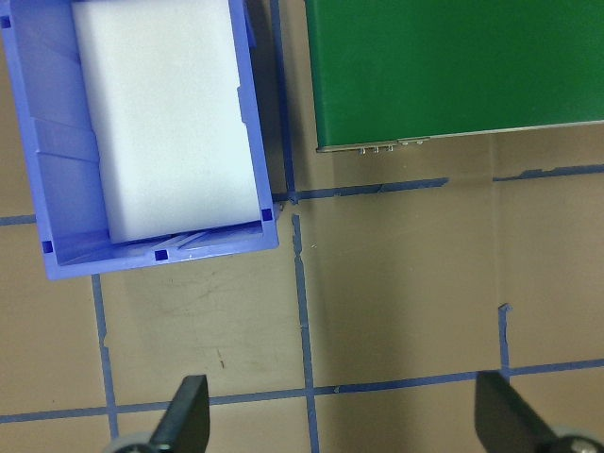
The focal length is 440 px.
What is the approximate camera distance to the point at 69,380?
54.1 centimetres

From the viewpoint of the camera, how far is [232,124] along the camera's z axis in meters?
0.474

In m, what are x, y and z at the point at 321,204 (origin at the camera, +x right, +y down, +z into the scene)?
(0.018, -0.027, 0.523)

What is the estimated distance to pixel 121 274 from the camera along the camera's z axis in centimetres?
52.9

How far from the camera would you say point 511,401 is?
0.120 meters

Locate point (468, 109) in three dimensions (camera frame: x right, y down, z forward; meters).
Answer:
(0.164, -0.118, 0.440)

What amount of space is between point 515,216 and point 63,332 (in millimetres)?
568

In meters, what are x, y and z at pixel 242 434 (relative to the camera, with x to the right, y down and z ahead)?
(-0.080, 0.261, 0.549)

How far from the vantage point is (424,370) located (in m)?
0.543

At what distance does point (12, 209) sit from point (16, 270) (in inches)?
2.88

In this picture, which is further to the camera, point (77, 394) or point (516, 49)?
point (77, 394)

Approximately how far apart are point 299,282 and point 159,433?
42.4 cm

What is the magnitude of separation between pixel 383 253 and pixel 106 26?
398 mm

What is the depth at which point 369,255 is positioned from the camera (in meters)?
0.529

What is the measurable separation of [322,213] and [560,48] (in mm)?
299

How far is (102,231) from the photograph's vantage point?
46.7 cm

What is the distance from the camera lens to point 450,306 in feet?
1.758

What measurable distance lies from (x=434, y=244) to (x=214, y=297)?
275 mm

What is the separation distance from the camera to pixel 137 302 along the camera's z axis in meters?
0.532

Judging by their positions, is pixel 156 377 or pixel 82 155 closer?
pixel 82 155

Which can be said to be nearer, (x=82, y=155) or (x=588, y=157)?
(x=82, y=155)
